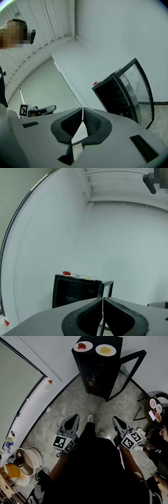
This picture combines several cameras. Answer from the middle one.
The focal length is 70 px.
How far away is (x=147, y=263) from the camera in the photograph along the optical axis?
864 millimetres

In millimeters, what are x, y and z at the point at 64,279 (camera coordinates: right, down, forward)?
(-167, 218, 550)

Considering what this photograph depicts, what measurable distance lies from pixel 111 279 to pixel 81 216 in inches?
57.34

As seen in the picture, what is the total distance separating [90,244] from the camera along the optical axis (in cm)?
136.7

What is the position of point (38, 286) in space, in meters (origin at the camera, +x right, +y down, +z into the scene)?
(-0.572, 0.391, 0.772)

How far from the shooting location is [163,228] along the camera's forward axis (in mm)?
872

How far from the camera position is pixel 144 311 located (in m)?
0.040

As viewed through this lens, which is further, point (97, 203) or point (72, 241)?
point (97, 203)

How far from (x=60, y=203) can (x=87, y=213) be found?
744mm

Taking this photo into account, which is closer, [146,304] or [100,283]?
[100,283]

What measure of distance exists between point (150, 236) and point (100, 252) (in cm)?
100.0

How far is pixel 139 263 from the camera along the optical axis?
93.3 cm

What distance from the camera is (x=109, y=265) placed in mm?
1122

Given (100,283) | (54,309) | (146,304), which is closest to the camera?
(54,309)

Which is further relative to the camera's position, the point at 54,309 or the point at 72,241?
the point at 72,241

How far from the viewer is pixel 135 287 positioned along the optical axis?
850 mm

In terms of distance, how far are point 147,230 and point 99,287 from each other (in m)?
1.402

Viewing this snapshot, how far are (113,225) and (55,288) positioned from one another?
54.15 inches

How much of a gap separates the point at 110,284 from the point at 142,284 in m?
0.693

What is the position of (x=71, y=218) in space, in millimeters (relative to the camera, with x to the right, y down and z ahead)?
(-244, -590, 1270)

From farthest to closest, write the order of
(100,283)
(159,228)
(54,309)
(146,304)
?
(159,228), (146,304), (100,283), (54,309)

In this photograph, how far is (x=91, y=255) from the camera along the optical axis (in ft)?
4.241

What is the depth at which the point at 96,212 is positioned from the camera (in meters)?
1.550
